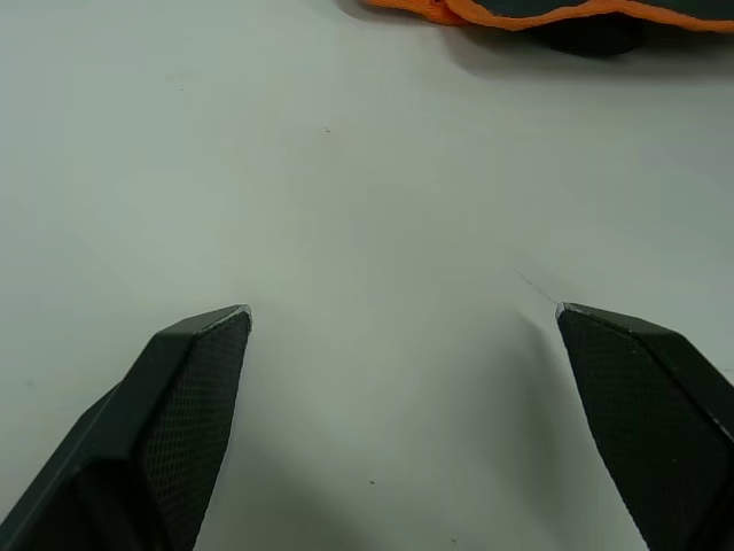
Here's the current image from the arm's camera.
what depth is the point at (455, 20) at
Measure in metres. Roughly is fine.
0.19 metres.
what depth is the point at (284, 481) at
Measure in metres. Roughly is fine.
0.09 metres.
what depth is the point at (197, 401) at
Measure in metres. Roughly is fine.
0.07 metres.
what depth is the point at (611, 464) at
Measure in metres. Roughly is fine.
0.08 metres.
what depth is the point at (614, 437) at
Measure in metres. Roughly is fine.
0.08 metres.
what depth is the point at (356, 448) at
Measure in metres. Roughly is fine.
0.09 metres.
